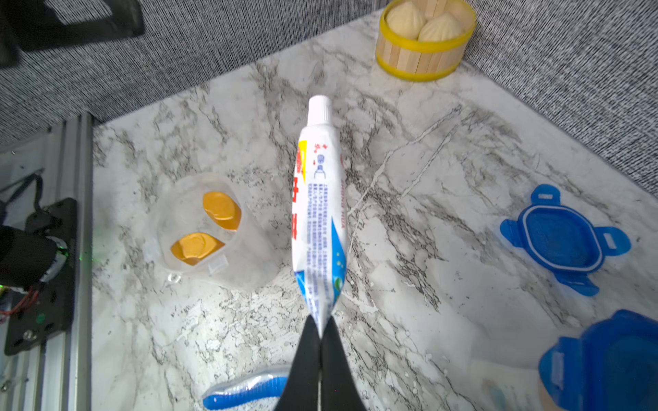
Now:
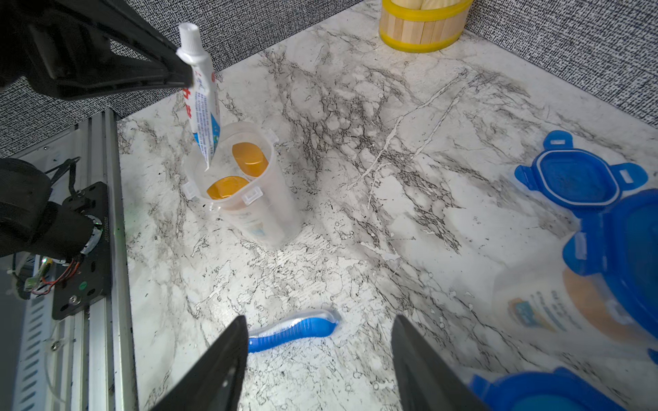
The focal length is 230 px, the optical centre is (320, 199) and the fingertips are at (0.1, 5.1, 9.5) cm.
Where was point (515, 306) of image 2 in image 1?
[489, 387]
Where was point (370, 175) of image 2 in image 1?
[354, 215]
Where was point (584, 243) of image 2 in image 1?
[561, 367]
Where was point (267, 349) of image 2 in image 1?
[232, 407]
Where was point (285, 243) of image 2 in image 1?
[260, 285]
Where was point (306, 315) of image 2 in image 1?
[276, 371]
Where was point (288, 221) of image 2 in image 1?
[265, 260]
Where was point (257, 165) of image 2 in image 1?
[228, 221]
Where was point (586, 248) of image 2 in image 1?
[563, 374]
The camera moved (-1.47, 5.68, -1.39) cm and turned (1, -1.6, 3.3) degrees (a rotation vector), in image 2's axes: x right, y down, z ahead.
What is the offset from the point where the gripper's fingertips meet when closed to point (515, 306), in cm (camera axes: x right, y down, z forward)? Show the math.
In image 1: (489, 387)
Lens distortion: small
With the camera's turn undone = (489, 387) rotated by (-1, 1.6, -3.3) degrees = (513, 387)
Parallax in y = 387 − 306 = 81 px
Pixels from centre = 387 − 199 = 188 px
Depth = (focal length × move down − pixels from centre × move ahead) ÷ parallax = (230 × 5.68 − 188 × (-1.39)) ÷ 81 = (1306.4 − (-261.32)) ÷ 81 = 1567.72 ÷ 81 = 19.4 cm
Right of the camera ≈ 16.5 cm
Down from the camera ≈ 8.5 cm
Offset = (right, down, depth) − fingertips = (16.5, 8.5, 19.4) − (0.1, 5.1, 9.5) = (16.4, 3.4, 9.9) cm
Would closing now pinch that exact spot? no
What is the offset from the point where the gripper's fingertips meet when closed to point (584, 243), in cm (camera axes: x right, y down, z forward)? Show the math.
In image 1: (561, 367)
Lens distortion: small
With the camera's turn undone = (561, 367) rotated by (-1, 1.6, -3.3) degrees = (588, 364)
Parallax in y = 364 − 243 = 121 px
Pixels from centre = 364 − 199 = 165 px
Depth = (focal length × move down − pixels from centre × move ahead) ÷ parallax = (230 × 5.68 − 165 × (-1.39)) ÷ 121 = (1306.4 − (-229.35)) ÷ 121 = 1535.75 ÷ 121 = 12.7 cm
Right of the camera = (x − centre x) × depth ÷ focal length = (584 − 320) × 12.7 ÷ 230 = 14.6 cm
Down from the camera = (y − centre y) × depth ÷ focal length = (243 − 199) × 12.7 ÷ 230 = 2.4 cm
Offset = (right, down, depth) − fingertips = (14.6, 2.4, 12.7) − (0.1, 5.1, 9.5) = (14.5, -2.7, 3.2) cm
Would closing now pinch that exact spot? no
